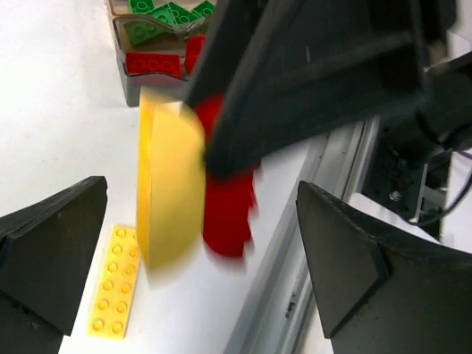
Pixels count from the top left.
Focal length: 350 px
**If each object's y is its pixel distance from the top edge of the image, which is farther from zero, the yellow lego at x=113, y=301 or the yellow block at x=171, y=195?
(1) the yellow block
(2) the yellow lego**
(2) the yellow lego

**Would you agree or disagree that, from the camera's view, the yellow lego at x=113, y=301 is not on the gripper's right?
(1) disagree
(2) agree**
(2) agree

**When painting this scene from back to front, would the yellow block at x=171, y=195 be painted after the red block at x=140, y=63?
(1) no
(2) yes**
(2) yes

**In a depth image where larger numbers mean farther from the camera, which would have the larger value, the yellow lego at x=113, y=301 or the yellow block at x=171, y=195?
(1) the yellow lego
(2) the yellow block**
(1) the yellow lego

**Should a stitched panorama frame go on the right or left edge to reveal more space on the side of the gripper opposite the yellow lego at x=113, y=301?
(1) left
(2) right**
(2) right

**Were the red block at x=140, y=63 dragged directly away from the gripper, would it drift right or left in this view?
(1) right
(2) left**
(2) left

